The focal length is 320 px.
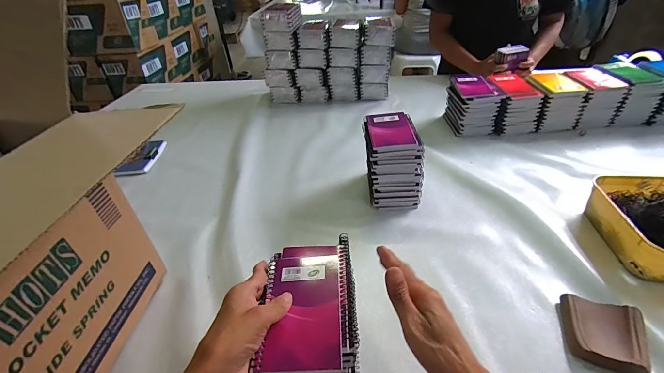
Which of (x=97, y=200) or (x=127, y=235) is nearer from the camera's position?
(x=97, y=200)

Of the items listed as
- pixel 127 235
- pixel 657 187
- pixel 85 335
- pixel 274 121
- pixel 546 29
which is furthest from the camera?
pixel 546 29

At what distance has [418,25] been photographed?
7.059 ft

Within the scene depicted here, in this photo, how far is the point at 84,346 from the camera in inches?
15.30

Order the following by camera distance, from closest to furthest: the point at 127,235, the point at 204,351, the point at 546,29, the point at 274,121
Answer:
the point at 204,351 < the point at 127,235 < the point at 274,121 < the point at 546,29

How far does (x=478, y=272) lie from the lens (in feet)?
1.707

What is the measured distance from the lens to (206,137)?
0.952 m

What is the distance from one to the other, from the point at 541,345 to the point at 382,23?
922 millimetres

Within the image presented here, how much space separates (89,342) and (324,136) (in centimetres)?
70.1

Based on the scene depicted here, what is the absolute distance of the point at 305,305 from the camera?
336 millimetres

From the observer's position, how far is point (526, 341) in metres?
0.427

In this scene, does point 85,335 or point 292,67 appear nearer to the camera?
point 85,335

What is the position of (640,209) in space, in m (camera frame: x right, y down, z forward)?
(0.511, 0.038, 0.531)

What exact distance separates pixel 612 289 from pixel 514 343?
0.190 meters

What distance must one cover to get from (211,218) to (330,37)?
2.211ft

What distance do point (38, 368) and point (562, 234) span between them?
76.9 cm

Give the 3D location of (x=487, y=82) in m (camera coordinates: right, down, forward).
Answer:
(0.431, -0.289, 0.890)

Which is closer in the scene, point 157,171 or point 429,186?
point 429,186

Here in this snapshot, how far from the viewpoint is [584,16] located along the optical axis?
6.039 feet

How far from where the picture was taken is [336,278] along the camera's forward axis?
361 millimetres

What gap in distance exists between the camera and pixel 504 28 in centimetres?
112.7

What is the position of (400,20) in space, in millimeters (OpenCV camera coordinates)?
(482, -1166, 2250)

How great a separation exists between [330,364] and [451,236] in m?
0.379
